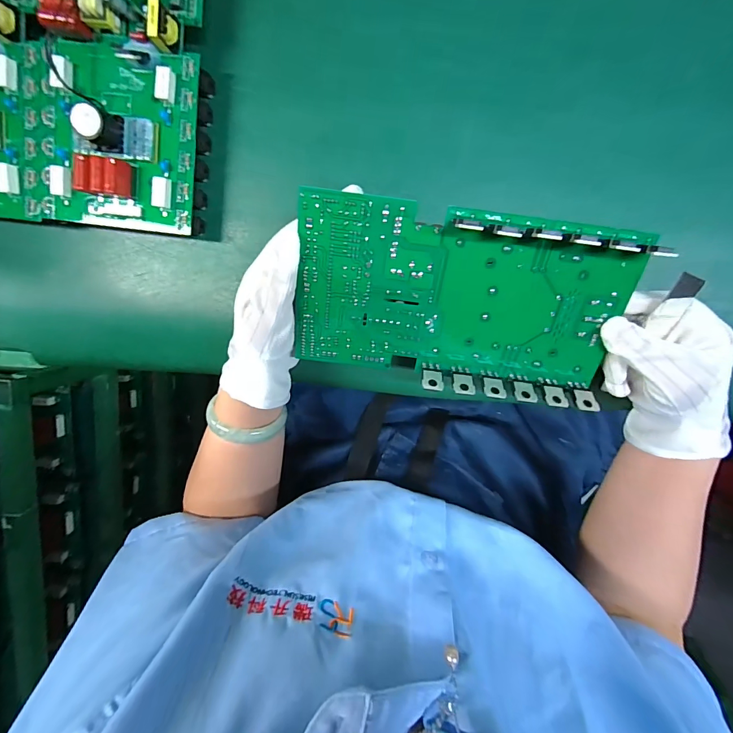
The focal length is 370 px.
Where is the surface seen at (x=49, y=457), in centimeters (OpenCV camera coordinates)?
(-39.2, 10.9, 48.1)

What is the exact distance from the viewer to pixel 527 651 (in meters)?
0.267

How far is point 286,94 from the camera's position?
297 mm

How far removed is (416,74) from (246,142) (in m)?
0.155

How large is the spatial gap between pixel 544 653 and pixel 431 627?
0.085 metres

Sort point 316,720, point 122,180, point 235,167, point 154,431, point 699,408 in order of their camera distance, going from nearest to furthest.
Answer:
1. point 316,720
2. point 699,408
3. point 122,180
4. point 235,167
5. point 154,431

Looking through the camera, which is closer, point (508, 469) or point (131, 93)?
point (131, 93)

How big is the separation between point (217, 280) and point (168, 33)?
0.182 m

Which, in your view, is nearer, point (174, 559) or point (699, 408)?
point (699, 408)

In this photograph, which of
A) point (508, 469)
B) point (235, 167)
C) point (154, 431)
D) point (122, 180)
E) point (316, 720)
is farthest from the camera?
point (154, 431)

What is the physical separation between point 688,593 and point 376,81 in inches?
20.20

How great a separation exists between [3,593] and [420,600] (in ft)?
1.419

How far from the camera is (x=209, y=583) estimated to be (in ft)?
0.815

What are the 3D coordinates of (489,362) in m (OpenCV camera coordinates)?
(0.095, -0.005, 0.284)

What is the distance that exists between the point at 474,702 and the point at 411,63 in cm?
44.1

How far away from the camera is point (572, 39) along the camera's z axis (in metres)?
0.275

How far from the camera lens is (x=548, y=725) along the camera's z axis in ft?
0.761

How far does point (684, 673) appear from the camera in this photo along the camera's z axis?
288 millimetres

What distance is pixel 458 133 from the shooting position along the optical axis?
29.9 cm

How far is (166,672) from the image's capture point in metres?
0.202

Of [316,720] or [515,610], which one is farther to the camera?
[515,610]

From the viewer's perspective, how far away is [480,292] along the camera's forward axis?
10.09 inches

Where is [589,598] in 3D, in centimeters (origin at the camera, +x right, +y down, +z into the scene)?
(17.1, 17.5, 29.4)
